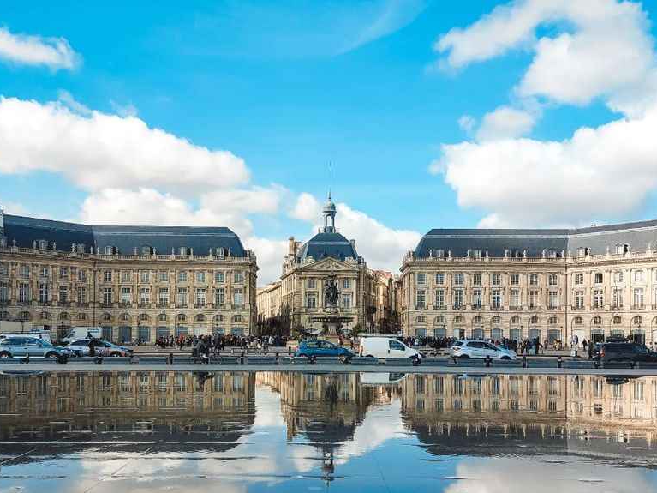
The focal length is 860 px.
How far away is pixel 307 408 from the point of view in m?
26.7

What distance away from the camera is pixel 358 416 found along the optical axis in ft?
81.1

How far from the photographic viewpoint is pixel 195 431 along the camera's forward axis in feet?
70.2

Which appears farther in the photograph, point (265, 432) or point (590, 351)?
point (590, 351)

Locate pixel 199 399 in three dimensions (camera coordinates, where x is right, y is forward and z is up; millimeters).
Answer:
(-4361, 28979, -5172)

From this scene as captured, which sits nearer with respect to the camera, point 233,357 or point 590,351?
point 233,357

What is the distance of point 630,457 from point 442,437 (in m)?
4.46

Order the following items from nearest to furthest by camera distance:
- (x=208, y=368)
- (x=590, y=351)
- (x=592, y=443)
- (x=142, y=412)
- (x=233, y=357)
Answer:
(x=592, y=443)
(x=142, y=412)
(x=208, y=368)
(x=233, y=357)
(x=590, y=351)

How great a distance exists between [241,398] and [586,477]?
1590 cm

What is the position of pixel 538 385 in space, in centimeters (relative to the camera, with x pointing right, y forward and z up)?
(918, 3757, -607)

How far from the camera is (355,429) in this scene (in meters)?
22.0

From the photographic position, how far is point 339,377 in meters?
41.0

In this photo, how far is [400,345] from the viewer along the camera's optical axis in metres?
55.3

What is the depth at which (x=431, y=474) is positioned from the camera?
16385 millimetres

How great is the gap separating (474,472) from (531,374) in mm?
29842

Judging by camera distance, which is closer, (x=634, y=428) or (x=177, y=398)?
(x=634, y=428)

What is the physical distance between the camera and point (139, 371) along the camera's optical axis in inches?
1753

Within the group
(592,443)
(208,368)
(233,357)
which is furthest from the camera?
(233,357)

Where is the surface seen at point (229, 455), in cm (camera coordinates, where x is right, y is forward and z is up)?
(-208, 1811, -441)

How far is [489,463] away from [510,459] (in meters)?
0.70

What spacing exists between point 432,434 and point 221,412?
23.0ft

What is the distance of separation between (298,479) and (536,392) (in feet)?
65.8

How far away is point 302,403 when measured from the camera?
28.3 meters
